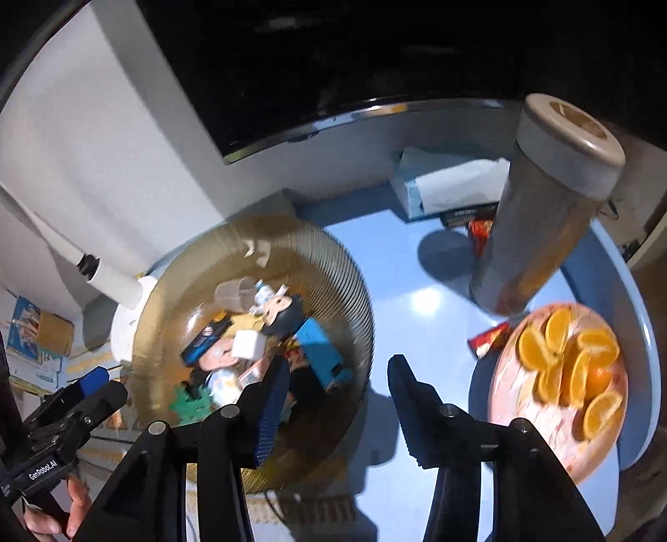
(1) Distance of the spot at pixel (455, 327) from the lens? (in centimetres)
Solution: About 23.4 centimetres.
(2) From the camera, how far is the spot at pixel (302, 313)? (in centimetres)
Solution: About 24.6 centimetres.
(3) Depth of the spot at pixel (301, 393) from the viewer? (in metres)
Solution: About 0.204 metres.
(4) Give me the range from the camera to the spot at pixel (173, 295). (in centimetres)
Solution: About 27.1 centimetres.
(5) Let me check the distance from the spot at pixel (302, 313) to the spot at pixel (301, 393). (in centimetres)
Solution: About 7.8 centimetres.
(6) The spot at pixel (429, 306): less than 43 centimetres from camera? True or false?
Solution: True.
